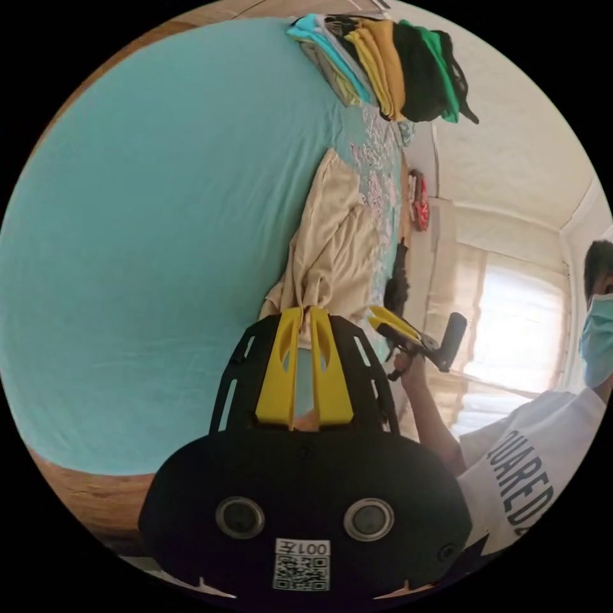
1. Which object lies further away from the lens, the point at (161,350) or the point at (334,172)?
The point at (334,172)
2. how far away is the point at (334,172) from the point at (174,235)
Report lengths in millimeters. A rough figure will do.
Around 237 millimetres
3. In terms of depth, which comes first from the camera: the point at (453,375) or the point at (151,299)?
The point at (151,299)
